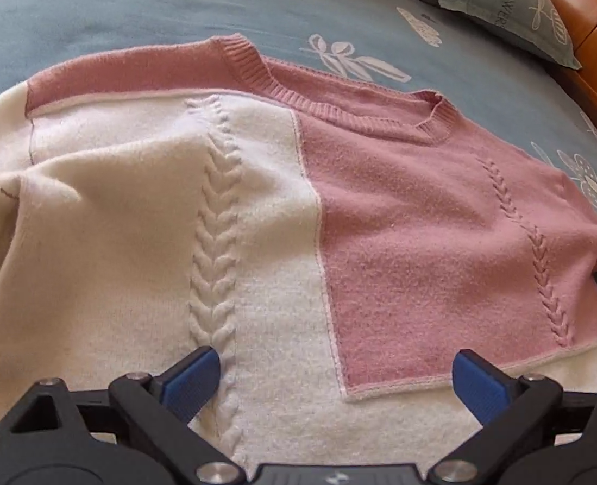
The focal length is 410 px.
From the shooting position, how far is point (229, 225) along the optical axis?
0.184 m

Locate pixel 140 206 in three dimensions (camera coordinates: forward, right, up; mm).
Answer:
(161, -66, 15)

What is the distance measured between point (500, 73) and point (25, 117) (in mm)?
690

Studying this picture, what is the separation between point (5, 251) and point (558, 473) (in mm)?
160

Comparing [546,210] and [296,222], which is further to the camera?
[546,210]

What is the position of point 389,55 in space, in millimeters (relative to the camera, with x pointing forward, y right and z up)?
(421, 100, 216)

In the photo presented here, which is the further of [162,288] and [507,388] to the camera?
[162,288]

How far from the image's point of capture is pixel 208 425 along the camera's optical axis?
0.438ft

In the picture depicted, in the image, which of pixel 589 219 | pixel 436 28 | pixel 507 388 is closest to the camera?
pixel 507 388

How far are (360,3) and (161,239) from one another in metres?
0.535

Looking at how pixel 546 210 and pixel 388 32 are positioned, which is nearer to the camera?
pixel 546 210

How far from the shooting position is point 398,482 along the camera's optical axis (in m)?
0.055

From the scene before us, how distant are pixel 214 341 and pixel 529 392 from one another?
11.4 centimetres

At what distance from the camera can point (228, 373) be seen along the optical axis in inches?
5.80

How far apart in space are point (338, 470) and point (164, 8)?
391 mm

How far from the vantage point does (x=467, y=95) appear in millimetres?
448

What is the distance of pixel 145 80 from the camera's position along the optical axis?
230mm

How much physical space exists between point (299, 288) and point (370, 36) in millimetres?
385

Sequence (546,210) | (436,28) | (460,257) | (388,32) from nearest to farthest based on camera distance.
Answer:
(460,257), (546,210), (388,32), (436,28)

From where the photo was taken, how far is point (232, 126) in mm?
224

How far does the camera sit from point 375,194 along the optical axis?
243 mm

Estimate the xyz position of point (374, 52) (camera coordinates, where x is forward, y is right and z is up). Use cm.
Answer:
(41.1, 8.1, 21.3)

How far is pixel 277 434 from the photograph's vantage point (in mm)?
140
